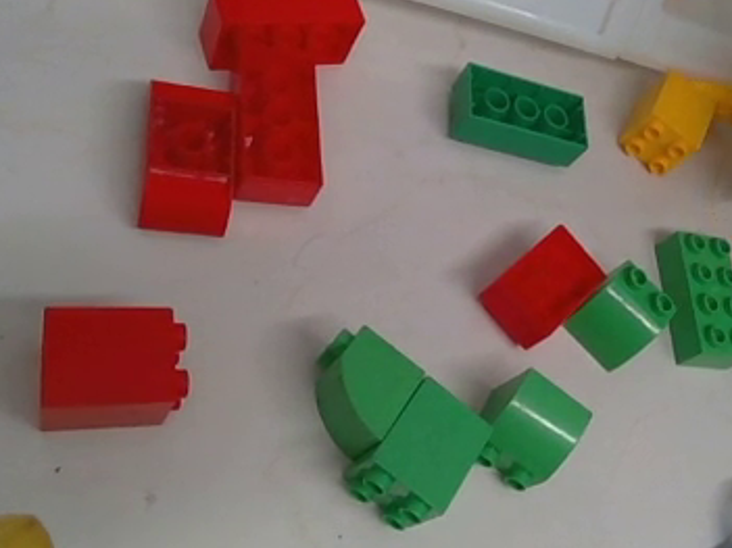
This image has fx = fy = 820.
<question>How wide is the red lego @ column 192, row 121, for grasping purposes in centimeters?</question>
<answer>I'd say 3 centimetres.</answer>
<question>Let me know the length of the red lego @ column 192, row 121. Measure in centimeters.</question>
<answer>I'd say 6 centimetres.</answer>
<question>Is the red block @ column 109, row 357 nearer to the camera than the red lego @ column 192, row 121, or the other way round?</question>
<answer>The red block is closest.</answer>
